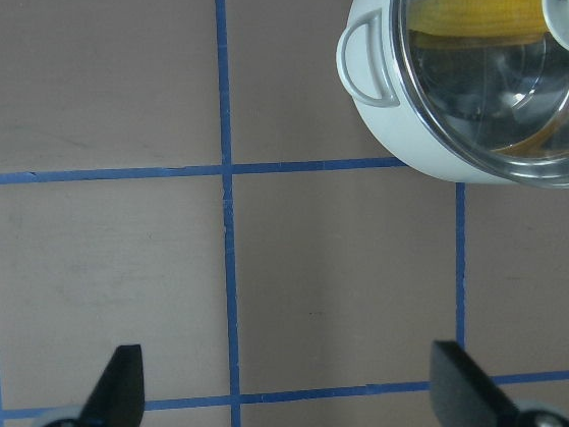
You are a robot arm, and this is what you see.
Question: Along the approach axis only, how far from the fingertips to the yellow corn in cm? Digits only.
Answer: 23.9

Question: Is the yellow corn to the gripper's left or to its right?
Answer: right

